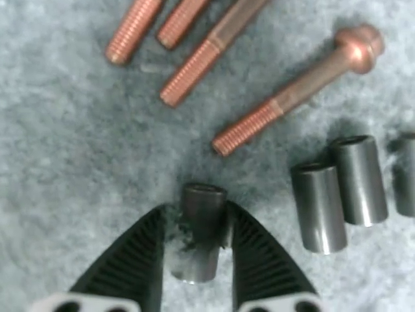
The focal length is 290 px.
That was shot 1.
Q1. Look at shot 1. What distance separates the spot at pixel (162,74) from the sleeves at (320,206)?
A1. 2.9 inches

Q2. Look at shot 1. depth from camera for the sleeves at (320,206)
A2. 4.3 inches

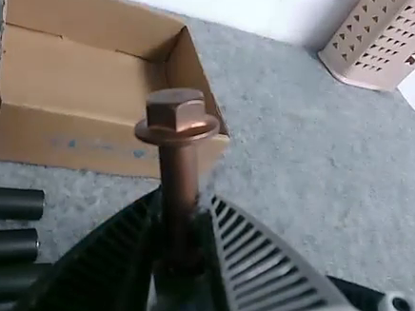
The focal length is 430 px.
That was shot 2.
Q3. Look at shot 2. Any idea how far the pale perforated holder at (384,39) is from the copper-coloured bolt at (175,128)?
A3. 23.8 inches

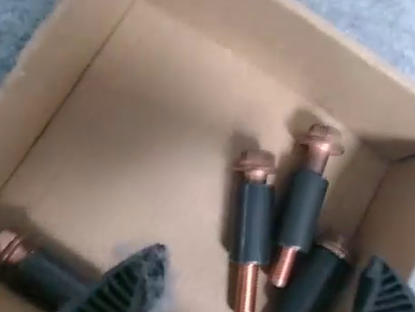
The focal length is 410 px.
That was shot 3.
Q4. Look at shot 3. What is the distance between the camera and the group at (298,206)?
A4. 7.3 inches

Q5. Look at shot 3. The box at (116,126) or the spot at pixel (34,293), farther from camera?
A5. the box at (116,126)

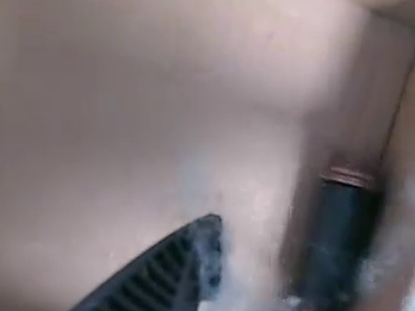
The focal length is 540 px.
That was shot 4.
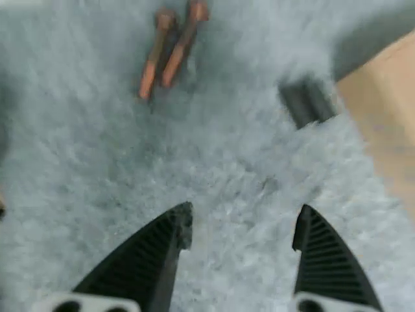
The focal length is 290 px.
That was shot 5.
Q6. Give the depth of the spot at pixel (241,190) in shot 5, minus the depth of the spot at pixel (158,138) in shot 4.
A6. 1.9 inches

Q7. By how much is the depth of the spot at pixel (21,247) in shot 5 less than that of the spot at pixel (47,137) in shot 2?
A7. 1.7 inches

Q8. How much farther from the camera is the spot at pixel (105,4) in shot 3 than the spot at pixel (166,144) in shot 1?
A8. 2.9 inches

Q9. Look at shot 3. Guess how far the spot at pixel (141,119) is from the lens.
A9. 7.8 inches

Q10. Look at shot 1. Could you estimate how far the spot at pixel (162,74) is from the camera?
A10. 3.9 inches

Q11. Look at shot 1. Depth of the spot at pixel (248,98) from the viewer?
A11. 4.1 inches

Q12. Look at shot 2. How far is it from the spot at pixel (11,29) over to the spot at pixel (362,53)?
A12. 19.1 inches

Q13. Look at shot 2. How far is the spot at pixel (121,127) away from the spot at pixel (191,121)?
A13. 6.4 inches

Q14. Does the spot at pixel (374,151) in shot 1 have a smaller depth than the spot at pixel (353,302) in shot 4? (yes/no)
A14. yes

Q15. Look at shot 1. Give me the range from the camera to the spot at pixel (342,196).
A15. 4.4 inches

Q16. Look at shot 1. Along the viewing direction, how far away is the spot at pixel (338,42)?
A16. 4.1 inches

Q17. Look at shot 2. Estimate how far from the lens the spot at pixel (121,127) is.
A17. 10.4 inches

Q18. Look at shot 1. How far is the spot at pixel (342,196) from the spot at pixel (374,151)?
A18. 0.8 inches

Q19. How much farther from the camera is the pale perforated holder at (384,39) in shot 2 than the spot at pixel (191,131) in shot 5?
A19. 15.4 inches

